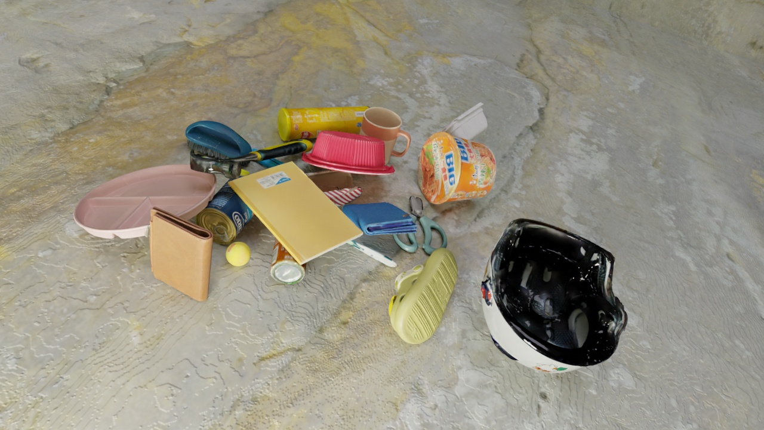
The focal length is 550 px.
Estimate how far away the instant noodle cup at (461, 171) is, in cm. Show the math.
Edges: (418, 167), (495, 167)
True size parallel to the image plane ≈ 16.5 cm
Apparent size = 495 − 418 = 77 px
Depth = focal length × true size / apparent size = 550 × 16.5 / 77 = 117.9 cm
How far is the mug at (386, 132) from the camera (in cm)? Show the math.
Edges: (366, 109), (404, 154)
True size parallel to the image plane ≈ 13.1 cm
Apparent size = √((404 − 366)² + (154 − 109)²) = 59 px
Depth = focal length × true size / apparent size = 550 × 13.1 / 59 = 122.1 cm
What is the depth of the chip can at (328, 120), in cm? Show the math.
Edges: (277, 124), (361, 122)
True size parallel to the image plane ≈ 19.1 cm
Apparent size = √((361 − 277)² + (124 − 122)²) = 84 px
Depth = focal length × true size / apparent size = 550 × 19.1 / 84 = 125.1 cm
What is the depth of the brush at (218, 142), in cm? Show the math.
Edges: (184, 133), (251, 147)
True size parallel to the image plane ≈ 13.6 cm
Apparent size = √((251 − 184)² + (147 − 133)²) = 68 px
Depth = focal length × true size / apparent size = 550 × 13.6 / 68 = 110.0 cm
